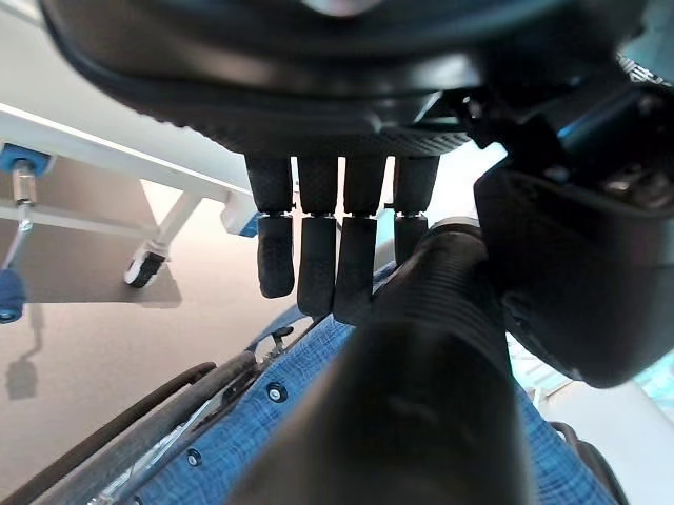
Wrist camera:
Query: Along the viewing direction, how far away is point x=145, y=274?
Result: 55.8 cm
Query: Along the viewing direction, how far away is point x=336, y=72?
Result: 4.8 cm
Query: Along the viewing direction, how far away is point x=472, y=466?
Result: 3.6 cm
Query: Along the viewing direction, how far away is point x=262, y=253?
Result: 12.5 cm
